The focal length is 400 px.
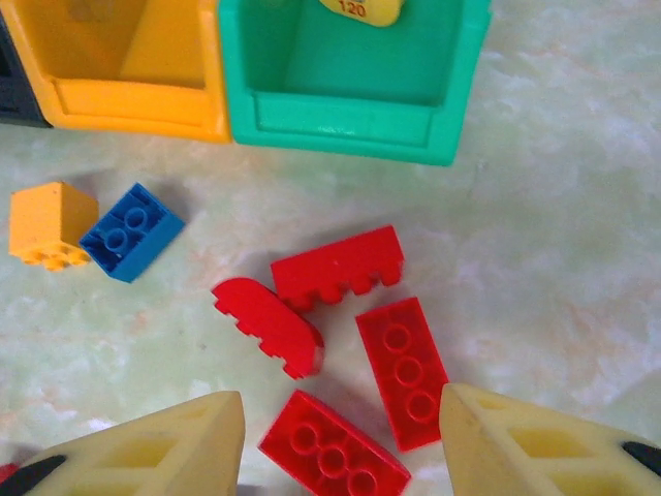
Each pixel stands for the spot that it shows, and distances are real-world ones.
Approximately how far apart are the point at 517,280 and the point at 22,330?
11.39 inches

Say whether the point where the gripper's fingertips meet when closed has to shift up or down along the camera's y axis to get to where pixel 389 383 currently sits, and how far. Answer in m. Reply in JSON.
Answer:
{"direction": "down", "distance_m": 0.026}

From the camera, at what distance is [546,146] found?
9.09 inches

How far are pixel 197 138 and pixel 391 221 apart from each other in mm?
120

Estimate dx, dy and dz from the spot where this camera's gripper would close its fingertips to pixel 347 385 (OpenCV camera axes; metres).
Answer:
(0.006, 0.035, 0.116)

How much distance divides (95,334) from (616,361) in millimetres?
281

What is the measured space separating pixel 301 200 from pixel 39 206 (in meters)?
0.148

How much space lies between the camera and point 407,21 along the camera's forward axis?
0.864ft

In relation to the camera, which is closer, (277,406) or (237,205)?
(277,406)

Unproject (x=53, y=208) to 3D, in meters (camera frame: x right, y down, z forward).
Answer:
(-0.158, -0.023, 0.224)

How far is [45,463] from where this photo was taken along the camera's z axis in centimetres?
6.2

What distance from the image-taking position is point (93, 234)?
0.749ft

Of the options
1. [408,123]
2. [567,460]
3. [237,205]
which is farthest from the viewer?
[237,205]

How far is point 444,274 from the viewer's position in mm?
218

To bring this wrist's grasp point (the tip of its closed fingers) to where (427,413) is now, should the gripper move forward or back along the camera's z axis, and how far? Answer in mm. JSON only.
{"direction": "forward", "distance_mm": 89}

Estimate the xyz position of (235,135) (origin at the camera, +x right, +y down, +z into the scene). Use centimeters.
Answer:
(-5.3, -6.2, 22.0)

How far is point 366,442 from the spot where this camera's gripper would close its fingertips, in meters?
0.100

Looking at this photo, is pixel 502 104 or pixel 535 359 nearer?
pixel 535 359

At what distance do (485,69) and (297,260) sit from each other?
0.561 ft

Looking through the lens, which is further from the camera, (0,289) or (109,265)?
(0,289)

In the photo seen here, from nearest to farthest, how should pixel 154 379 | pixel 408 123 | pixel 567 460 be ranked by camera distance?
pixel 567 460 → pixel 408 123 → pixel 154 379

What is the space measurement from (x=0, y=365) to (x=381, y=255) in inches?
9.21

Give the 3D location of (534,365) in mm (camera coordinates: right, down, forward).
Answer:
(101, 58, 200)

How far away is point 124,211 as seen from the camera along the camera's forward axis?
0.772ft

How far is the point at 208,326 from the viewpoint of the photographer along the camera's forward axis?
0.744 ft

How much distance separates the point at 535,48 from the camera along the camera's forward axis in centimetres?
25.0

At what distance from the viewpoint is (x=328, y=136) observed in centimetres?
21.0
